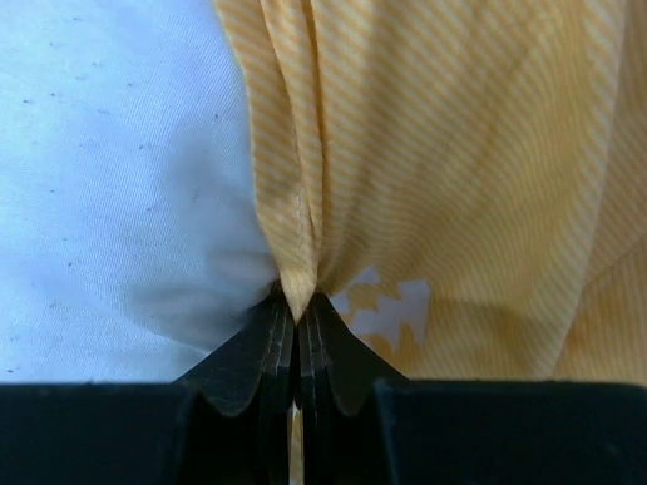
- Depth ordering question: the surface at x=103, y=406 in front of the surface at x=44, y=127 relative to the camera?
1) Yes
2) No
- 1
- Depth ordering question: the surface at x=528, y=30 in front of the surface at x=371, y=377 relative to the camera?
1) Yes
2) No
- 2
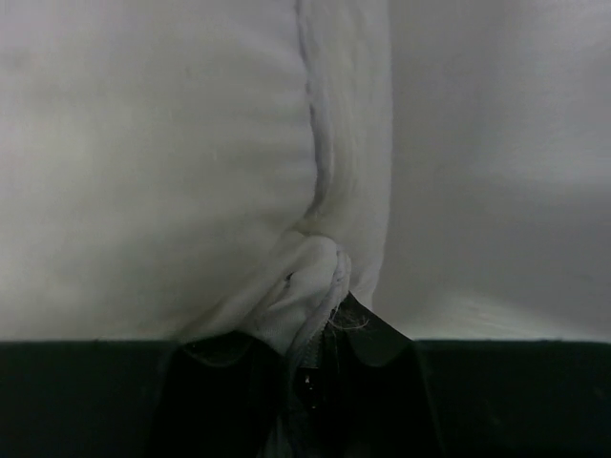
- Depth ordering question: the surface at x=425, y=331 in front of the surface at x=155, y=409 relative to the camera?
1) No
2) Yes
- 1
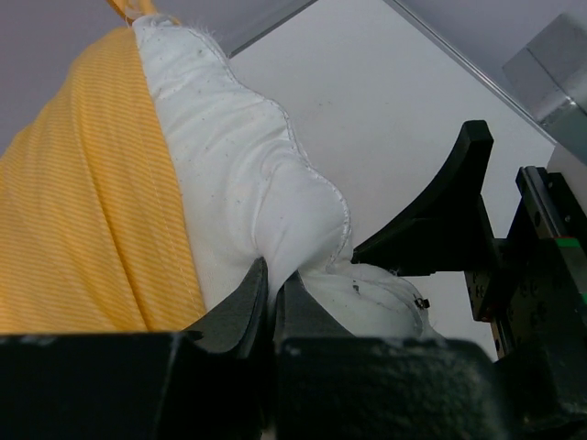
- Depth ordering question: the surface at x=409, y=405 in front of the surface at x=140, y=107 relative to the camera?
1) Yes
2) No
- 1
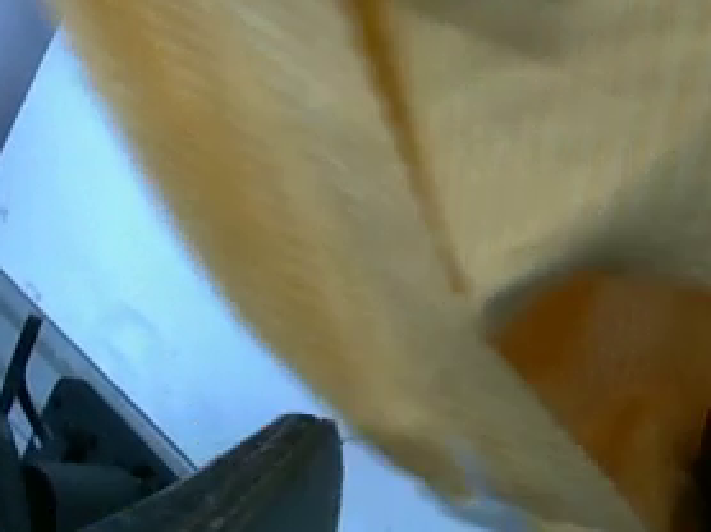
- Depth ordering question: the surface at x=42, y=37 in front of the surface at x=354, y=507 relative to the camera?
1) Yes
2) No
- 2
